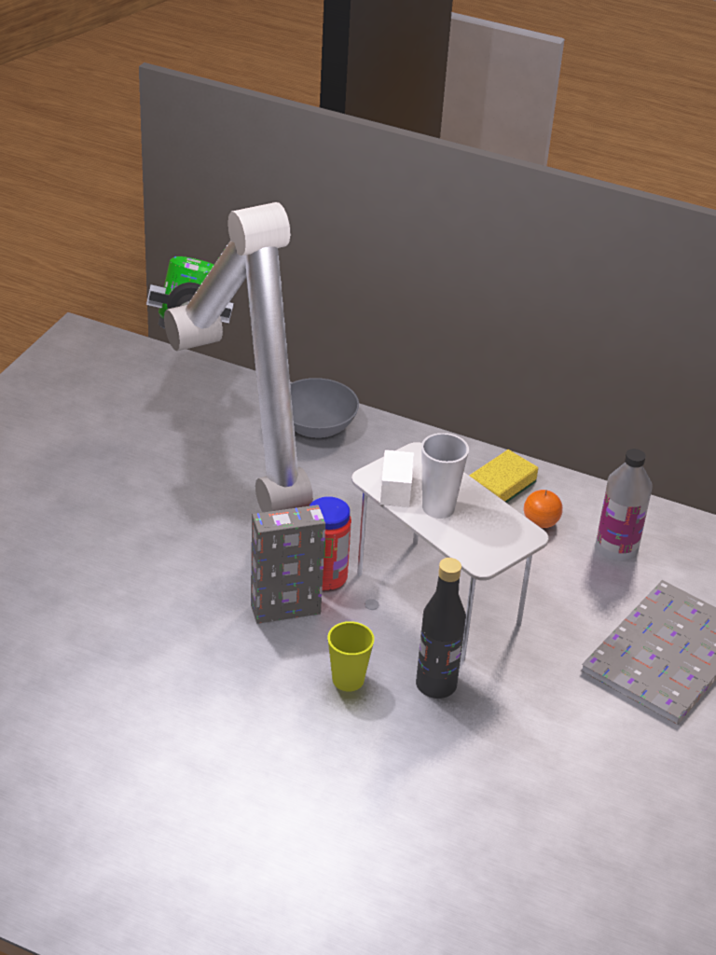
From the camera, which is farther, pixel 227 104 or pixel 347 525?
pixel 227 104

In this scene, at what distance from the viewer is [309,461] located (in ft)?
8.968

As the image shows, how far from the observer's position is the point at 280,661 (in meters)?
2.374

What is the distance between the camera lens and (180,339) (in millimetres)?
2393

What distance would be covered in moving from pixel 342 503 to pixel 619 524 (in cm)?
44.1

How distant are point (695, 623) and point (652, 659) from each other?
110 millimetres

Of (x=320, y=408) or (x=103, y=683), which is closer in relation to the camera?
(x=103, y=683)

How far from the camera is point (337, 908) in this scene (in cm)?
205.0

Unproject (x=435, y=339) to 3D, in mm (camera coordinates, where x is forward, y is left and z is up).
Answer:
(3102, -148, 261)

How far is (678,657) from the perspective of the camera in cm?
240.4

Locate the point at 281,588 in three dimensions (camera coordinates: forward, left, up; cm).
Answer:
(239.8, 11.3, -16.3)

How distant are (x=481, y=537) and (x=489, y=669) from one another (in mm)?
203

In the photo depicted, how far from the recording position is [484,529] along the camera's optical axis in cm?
233.9

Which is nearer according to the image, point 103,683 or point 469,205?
point 103,683

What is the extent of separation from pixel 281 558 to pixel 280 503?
11.8 centimetres

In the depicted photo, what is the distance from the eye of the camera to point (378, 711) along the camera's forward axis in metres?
2.310

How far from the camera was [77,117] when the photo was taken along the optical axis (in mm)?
5011
